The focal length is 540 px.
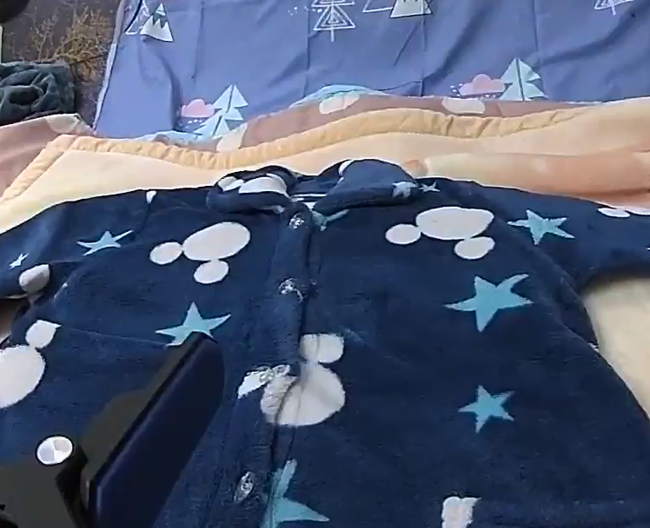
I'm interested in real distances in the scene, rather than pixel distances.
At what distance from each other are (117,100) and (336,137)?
0.645 m

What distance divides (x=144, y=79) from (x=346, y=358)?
1.013 meters

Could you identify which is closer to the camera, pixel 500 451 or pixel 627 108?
pixel 500 451

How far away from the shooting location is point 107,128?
1082 millimetres

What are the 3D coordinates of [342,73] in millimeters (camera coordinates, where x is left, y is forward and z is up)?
(-28, 1056, 389)

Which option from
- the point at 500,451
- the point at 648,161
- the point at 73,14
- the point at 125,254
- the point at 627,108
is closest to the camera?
the point at 500,451

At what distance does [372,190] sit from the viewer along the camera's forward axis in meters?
0.467

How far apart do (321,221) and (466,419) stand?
23.9cm

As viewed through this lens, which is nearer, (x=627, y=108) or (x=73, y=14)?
(x=627, y=108)

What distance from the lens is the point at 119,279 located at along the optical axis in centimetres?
40.7

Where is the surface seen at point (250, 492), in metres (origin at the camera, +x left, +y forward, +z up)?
(0.039, 0.235, -0.107)

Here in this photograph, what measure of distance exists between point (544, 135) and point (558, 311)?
419 millimetres

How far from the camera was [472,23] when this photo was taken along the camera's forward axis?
0.985 m

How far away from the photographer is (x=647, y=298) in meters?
0.306

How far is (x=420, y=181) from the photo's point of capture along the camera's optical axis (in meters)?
0.505

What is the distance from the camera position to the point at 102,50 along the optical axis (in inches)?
47.17

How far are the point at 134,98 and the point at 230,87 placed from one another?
0.223 meters

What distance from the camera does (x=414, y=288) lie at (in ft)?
1.187

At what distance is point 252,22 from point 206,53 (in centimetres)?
12.6

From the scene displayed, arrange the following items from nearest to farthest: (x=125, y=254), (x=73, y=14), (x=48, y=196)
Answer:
(x=125, y=254), (x=48, y=196), (x=73, y=14)

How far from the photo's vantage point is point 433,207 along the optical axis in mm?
450

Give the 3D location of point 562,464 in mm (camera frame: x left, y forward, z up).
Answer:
(-99, 211, -93)

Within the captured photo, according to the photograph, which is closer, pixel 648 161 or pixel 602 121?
pixel 648 161
